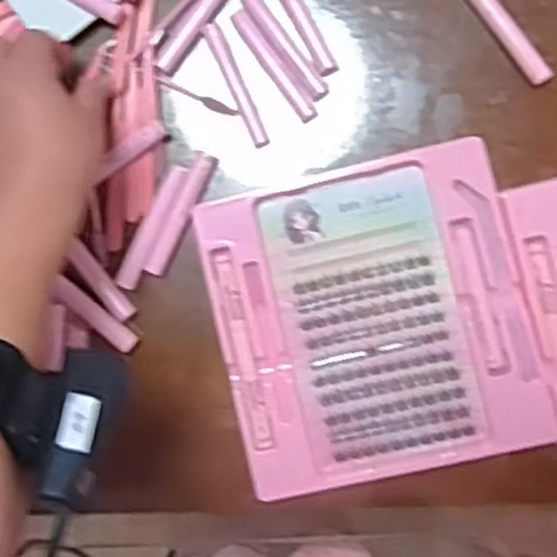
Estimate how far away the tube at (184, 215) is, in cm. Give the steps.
Edges: (209, 155), (152, 275)
Physical size ≈ 8.7 cm
Size in the image = sqrt((209 - 152)^2 + (275 - 155)^2) = 133 px
Focal length ≈ 880 px
Distance = focal length * physical size / size in the image = 880 * 8.7 / 133 = 57.6 cm
